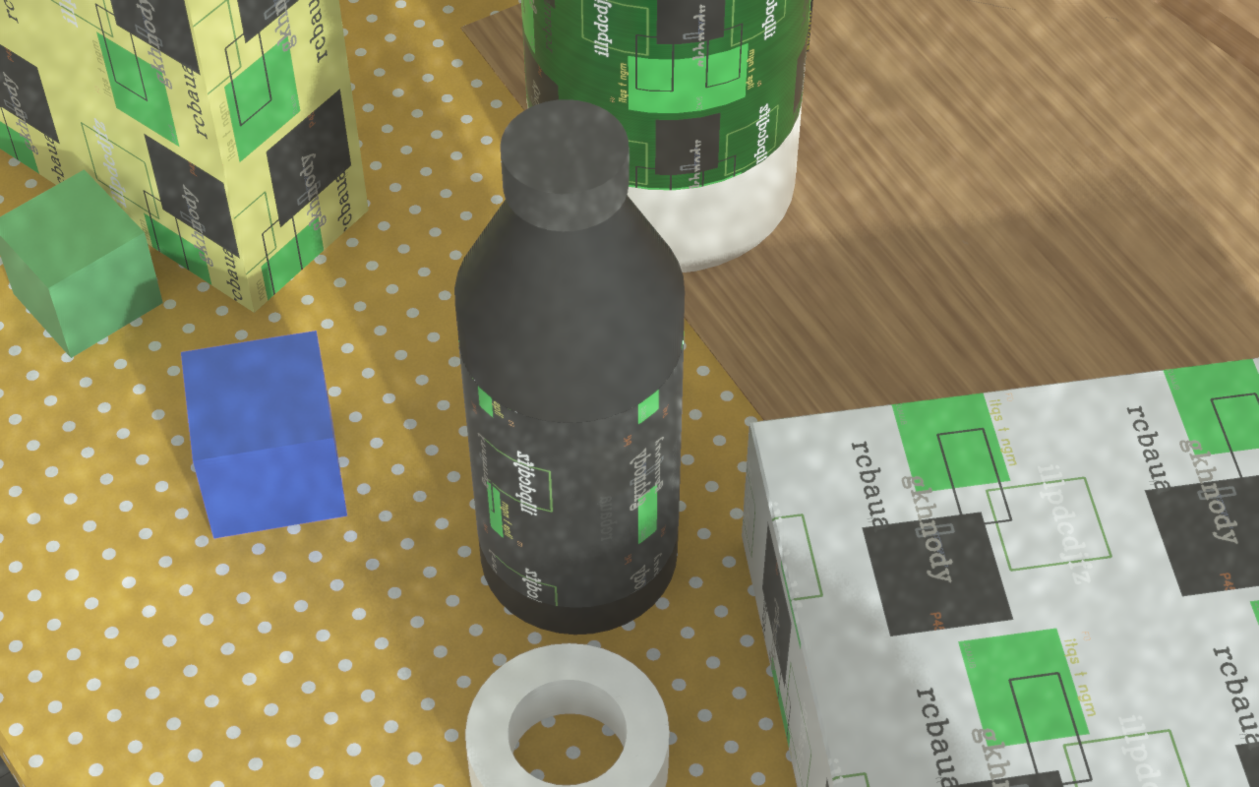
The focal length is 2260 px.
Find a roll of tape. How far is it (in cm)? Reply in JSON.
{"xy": [566, 692], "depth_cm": 62.2}
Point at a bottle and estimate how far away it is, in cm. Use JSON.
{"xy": [572, 379], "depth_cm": 55.1}
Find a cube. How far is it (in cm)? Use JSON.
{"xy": [78, 263], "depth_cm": 68.6}
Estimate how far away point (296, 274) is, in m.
0.728
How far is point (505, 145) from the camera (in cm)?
52.7
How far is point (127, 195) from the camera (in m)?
0.719
